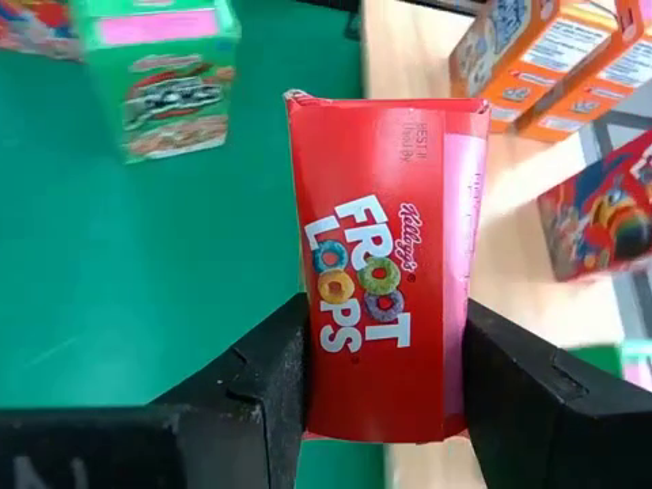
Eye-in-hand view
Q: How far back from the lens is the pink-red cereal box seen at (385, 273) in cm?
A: 8.4 centimeters.
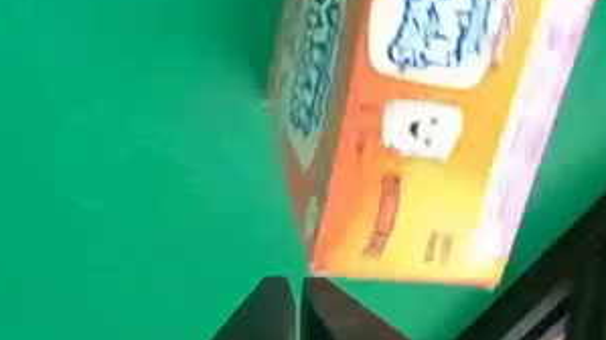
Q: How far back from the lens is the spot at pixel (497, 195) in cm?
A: 12.6 centimeters.
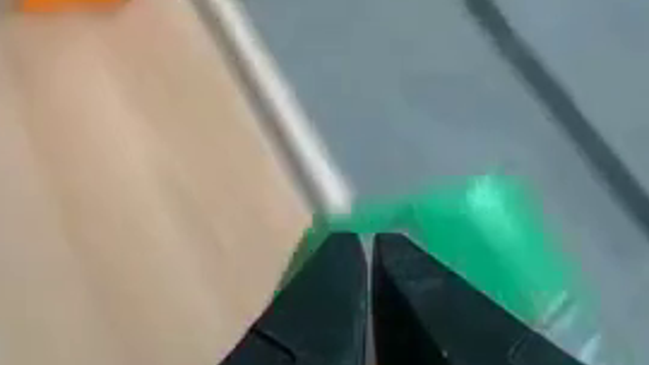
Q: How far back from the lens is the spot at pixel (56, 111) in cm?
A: 26.3 centimeters.
